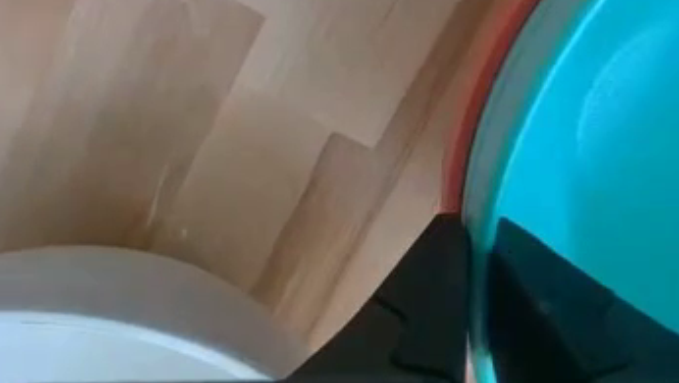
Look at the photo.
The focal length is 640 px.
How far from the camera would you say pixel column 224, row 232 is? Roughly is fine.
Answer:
8 in
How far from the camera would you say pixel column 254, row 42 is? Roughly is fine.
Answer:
7 in
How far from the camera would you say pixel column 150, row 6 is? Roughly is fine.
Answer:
7 in
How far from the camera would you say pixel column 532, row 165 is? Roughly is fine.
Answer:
5 in
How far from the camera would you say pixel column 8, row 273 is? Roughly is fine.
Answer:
5 in
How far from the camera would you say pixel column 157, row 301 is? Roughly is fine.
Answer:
5 in
